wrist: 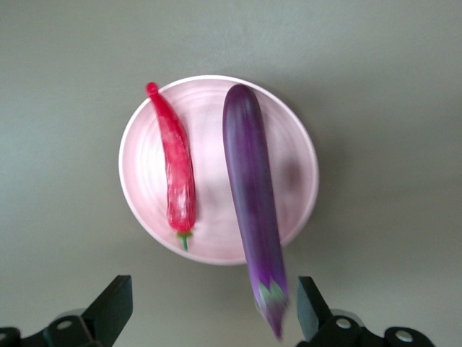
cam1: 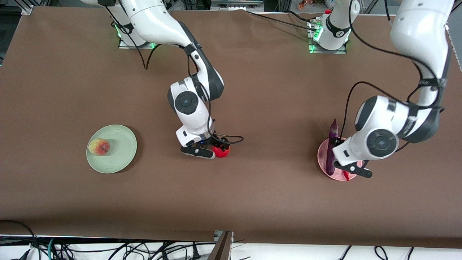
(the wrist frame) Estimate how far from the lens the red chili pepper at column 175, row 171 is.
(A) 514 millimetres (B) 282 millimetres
(B)
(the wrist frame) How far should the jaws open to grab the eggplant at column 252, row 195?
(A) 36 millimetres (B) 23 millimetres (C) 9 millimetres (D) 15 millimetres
(A)
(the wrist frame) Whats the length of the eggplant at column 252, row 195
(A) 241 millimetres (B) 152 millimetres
(A)
